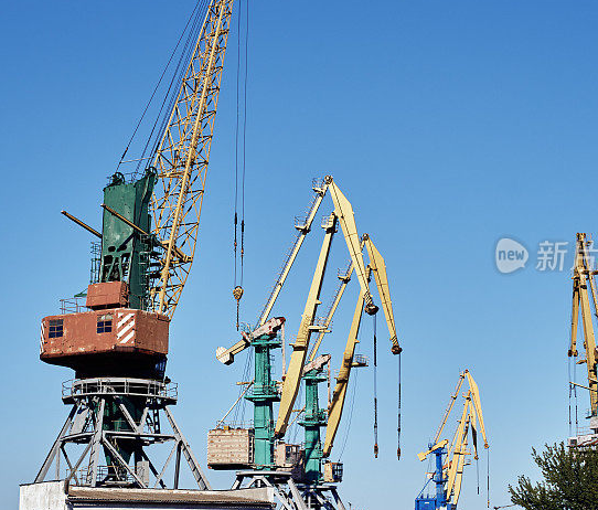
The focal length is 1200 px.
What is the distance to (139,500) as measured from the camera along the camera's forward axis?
232 feet

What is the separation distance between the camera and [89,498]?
69.4 m

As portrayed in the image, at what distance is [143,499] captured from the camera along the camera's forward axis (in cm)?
7112

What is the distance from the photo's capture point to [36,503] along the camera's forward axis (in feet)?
241

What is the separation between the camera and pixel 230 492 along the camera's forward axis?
78.6m

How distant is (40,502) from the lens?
72.9 metres
